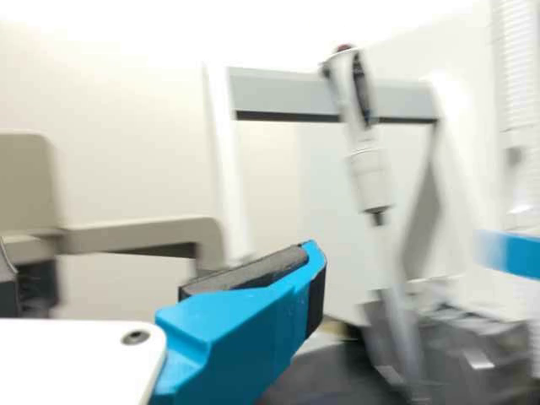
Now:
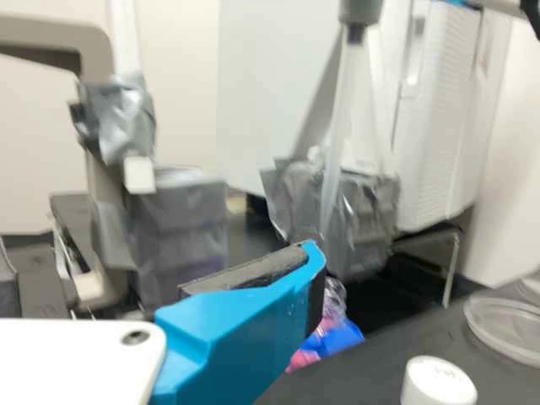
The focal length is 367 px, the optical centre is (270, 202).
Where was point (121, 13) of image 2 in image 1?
[230, 202]
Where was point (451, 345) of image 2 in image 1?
out of view
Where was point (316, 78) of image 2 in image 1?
[406, 209]
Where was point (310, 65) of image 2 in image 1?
[398, 196]
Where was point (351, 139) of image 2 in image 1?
[459, 276]
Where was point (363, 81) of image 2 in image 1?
[463, 217]
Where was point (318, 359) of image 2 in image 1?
out of view
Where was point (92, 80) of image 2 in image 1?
[207, 266]
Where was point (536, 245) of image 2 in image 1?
out of view
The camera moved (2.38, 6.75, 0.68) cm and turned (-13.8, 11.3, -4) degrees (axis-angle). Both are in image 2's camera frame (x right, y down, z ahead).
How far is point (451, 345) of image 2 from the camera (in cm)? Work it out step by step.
Match in image 1: out of view, so can't triangulate
Depth by eye ≈ 31.7 cm
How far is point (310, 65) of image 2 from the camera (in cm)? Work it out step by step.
Match in image 1: (398, 196)
Lens distortion: small
Without the rotation = (398, 196) rotated by (13.8, -11.3, 4) degrees = (327, 114)
Parallax in y = 114 - 65 = 49 px
Pixels from centre = 114 - 202 = -88 px
Depth = (focal length · move down - pixels from centre · move ahead) / parallax = (367 · 6.75 - (-88) · 0.68) / 49 = (2477.25 - (-59.84)) / 49 = 2537.09 / 49 = 51.8 cm
